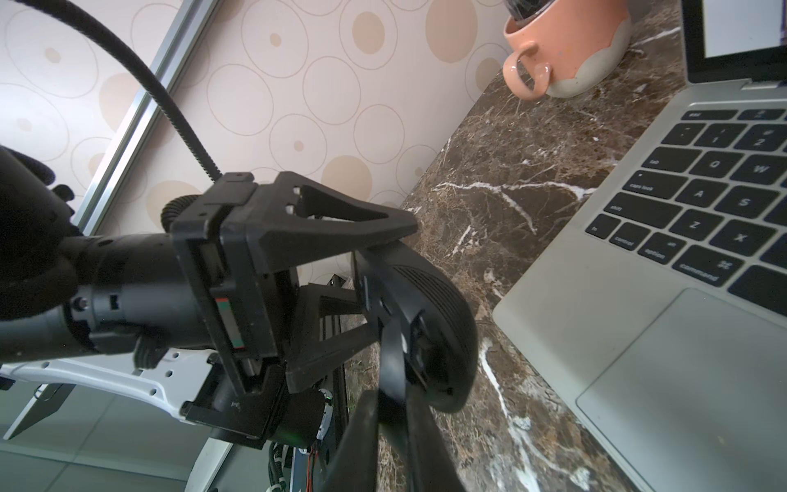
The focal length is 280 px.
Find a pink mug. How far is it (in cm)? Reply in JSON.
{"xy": [569, 46], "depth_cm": 25.5}
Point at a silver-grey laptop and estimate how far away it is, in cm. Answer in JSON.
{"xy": [643, 315], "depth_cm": 15.4}
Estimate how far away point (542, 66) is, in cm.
27.2
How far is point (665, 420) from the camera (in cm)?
12.9
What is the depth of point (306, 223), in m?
0.116
